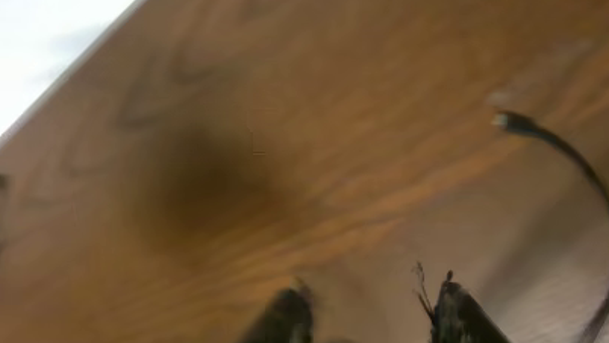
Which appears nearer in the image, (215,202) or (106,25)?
(215,202)

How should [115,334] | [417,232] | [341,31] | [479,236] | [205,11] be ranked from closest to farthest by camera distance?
[479,236] < [417,232] < [341,31] < [205,11] < [115,334]

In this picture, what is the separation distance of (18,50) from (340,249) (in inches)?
16.38

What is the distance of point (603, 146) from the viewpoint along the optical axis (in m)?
0.313

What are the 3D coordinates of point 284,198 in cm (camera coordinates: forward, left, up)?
(45.0, 1.7, -2.4)

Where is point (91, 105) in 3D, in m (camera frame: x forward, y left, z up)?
(0.593, 0.243, 0.077)

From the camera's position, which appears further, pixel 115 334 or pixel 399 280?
pixel 115 334

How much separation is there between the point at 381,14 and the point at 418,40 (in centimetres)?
4.2

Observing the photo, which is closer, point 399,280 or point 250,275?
point 399,280

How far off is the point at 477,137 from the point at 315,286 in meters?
0.188

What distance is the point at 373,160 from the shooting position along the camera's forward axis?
15.89 inches

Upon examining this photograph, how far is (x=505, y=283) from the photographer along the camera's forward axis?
0.347 m

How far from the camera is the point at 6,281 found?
2.213 feet

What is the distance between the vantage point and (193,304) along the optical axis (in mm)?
506

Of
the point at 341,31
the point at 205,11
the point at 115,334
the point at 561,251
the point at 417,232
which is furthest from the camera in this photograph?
the point at 115,334

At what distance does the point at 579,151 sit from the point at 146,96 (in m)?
0.429

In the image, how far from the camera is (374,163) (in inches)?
15.88

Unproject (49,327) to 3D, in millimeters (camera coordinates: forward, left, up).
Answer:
(626, 302, -185)

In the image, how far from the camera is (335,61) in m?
0.424

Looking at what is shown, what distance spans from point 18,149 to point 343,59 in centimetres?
47.2

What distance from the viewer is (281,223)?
1.482ft

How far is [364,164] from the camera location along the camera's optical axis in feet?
1.340

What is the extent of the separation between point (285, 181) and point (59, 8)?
30.5 cm
